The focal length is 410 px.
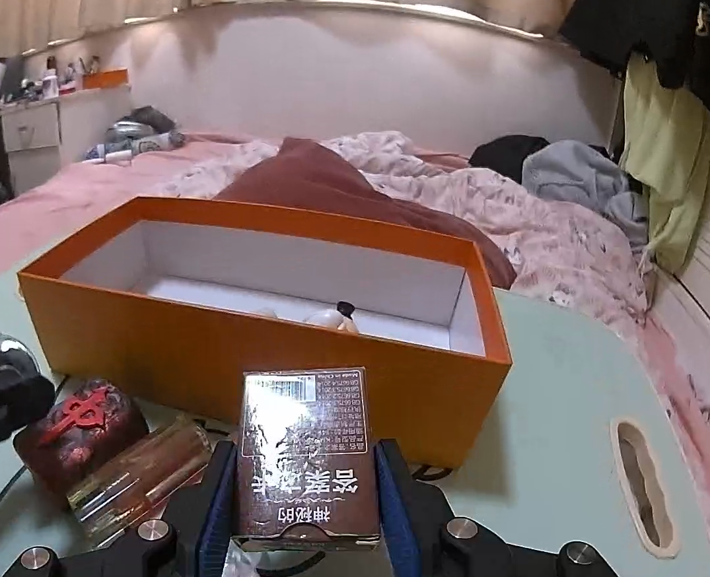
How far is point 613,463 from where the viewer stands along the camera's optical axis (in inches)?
7.87

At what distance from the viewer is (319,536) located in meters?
0.088

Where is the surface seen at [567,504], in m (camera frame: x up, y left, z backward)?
(-0.108, -0.118, -0.174)

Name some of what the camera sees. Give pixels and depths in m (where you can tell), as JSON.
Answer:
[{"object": "black cap", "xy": [345, 308]}, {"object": "dark red block", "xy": [82, 434], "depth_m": 0.139}, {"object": "amber glass bottle", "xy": [141, 480]}, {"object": "brown card box", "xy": [309, 461], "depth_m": 0.102}, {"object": "orange box", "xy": [185, 356], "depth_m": 0.173}]

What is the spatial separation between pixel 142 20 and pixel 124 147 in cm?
58.6

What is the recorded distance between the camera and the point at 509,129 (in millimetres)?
1171

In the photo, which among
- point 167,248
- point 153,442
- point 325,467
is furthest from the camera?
point 167,248

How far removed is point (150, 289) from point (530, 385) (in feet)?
0.963

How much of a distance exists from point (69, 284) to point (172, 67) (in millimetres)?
1515

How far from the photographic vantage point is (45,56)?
4.307 ft

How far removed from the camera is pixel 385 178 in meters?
0.954

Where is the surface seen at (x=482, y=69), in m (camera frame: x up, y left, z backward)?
(0.694, -0.412, -1.105)

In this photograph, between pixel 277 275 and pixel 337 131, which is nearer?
pixel 277 275

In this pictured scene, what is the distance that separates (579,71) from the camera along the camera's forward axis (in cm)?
100.5

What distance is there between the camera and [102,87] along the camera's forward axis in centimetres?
124.8

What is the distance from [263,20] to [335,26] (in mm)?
252

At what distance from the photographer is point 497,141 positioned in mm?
1176

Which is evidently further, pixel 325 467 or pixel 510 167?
pixel 510 167
